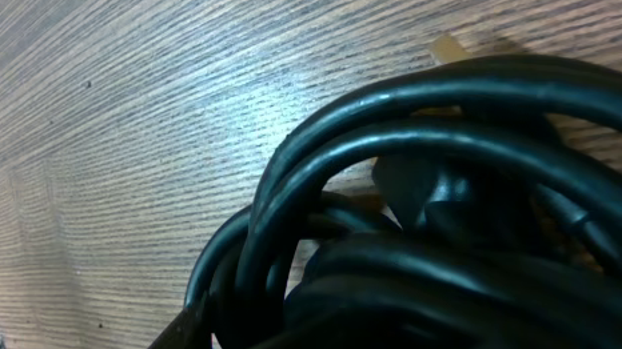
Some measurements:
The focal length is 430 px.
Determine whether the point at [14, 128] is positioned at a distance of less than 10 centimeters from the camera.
No.
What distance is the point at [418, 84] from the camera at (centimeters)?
Around 6.8 centimeters.
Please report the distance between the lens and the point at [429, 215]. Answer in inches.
Roughly 3.1 inches from the viewpoint.
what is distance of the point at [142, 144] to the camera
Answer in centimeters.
Its depth is about 14.4 centimeters.
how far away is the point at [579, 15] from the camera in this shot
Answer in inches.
3.1 inches.
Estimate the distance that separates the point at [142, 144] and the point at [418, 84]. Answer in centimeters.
I get 10.7 centimeters.
